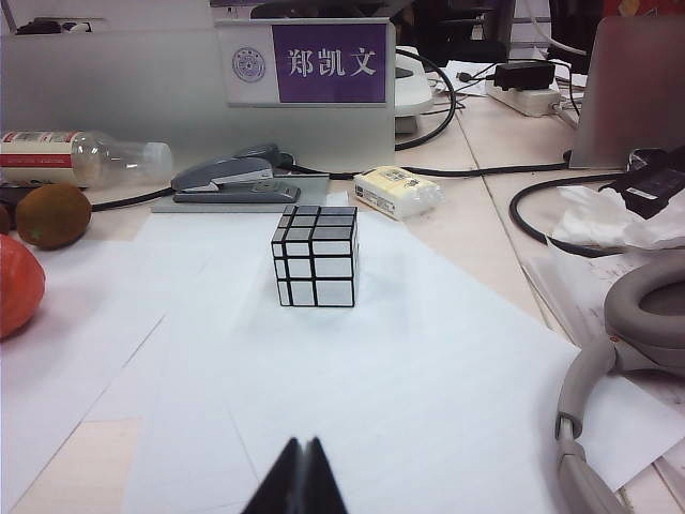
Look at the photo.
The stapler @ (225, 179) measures 47 millimetres across.
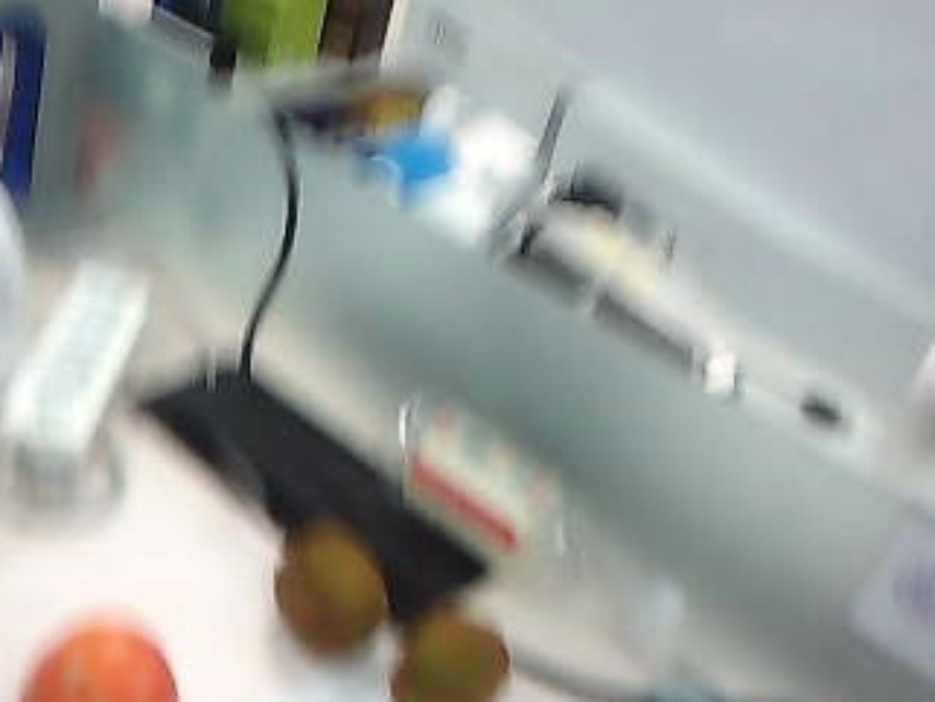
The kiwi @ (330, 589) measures 58 millimetres across.
